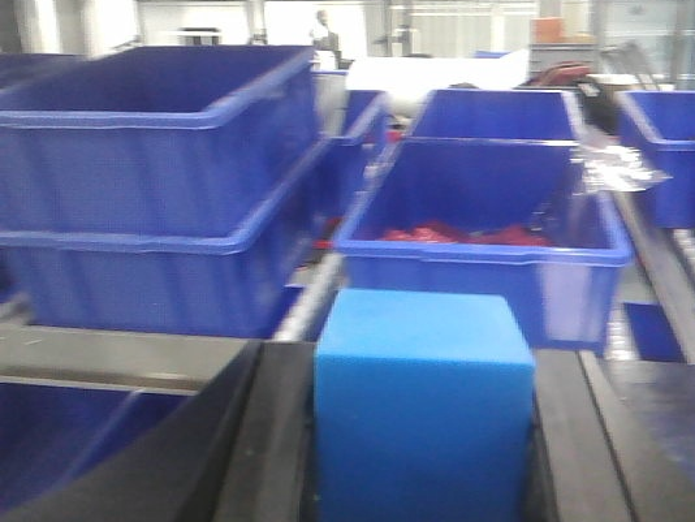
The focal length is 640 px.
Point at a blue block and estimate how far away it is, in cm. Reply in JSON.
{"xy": [423, 374], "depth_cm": 9.7}
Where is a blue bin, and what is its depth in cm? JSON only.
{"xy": [160, 139], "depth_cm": 72.9}
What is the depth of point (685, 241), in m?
1.132
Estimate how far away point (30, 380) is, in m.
0.786
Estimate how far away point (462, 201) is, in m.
1.168
